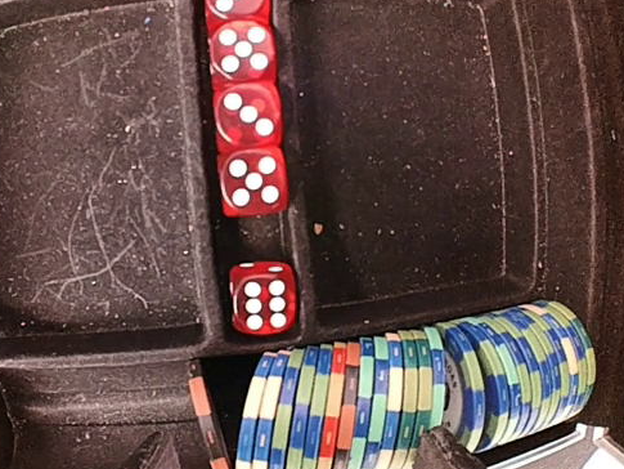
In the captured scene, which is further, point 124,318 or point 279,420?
point 124,318

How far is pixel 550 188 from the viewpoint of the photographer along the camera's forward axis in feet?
0.378

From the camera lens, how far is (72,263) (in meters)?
0.109

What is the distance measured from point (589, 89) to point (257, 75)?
87 mm

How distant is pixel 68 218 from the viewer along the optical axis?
0.353ft

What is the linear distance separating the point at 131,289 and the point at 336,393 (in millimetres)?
62

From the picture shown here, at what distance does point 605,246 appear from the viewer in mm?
103

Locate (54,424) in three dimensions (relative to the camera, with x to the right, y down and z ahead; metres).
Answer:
(-0.081, 0.061, 0.113)

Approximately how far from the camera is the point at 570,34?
9.7 cm

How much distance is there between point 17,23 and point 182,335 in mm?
101

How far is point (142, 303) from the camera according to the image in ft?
0.376

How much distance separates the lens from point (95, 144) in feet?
0.350

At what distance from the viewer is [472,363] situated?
10.0cm

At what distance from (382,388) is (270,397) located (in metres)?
0.026

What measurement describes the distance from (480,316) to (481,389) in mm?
26

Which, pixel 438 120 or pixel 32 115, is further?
pixel 438 120

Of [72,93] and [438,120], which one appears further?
[438,120]

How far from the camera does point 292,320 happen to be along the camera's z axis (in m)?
0.108

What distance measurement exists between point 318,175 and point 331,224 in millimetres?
14

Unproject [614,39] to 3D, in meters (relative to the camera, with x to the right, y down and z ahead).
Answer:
(0.086, -0.054, 0.095)

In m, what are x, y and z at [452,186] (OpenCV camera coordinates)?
(0.042, -0.014, 0.127)
